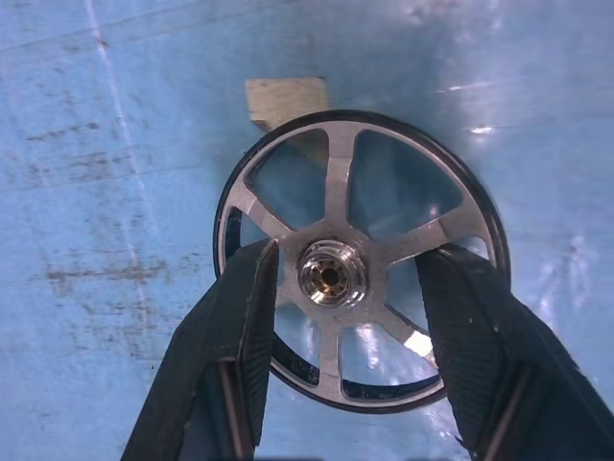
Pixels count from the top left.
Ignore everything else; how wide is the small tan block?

The physical width of the small tan block comes out to 1.2 cm.

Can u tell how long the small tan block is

The longest measurement of the small tan block is around 2.5 cm.

